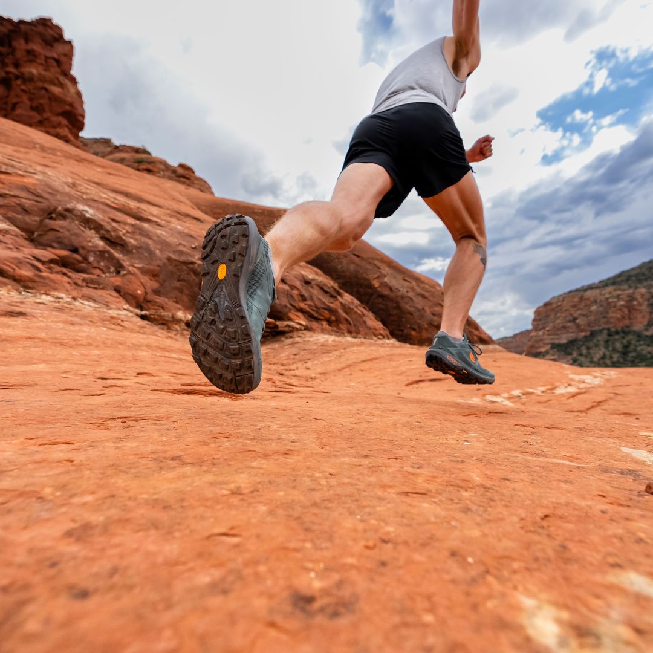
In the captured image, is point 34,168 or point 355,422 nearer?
point 355,422

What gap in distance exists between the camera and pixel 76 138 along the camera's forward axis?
68.9ft

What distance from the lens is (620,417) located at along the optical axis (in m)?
2.25

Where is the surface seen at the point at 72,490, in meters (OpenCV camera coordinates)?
(-0.39, 0.25, 0.63)

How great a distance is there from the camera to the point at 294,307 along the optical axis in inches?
260

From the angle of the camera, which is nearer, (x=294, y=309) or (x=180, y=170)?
(x=294, y=309)

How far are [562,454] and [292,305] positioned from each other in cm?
559

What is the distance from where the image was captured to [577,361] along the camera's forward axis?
102ft

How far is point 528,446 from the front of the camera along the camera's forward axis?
4.21 ft

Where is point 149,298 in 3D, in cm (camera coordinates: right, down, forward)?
(-211, -33, 489)

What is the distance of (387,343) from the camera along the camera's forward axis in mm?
6191

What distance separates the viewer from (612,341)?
32750 millimetres

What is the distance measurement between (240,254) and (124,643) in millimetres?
1084

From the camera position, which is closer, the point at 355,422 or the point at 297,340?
the point at 355,422

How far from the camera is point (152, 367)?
249cm

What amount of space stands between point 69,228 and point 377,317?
6860 millimetres

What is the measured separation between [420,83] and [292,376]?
2.32m

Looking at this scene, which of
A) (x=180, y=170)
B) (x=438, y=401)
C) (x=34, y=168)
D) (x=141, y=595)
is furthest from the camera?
(x=180, y=170)

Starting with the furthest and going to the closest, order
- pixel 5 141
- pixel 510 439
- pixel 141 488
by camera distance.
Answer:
pixel 5 141 → pixel 510 439 → pixel 141 488

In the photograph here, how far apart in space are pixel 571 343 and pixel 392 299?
3651 cm

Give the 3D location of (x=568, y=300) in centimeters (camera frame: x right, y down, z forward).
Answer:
(2945, -320, 4997)

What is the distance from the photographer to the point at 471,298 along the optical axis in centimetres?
235

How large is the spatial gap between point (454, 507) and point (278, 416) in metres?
0.83
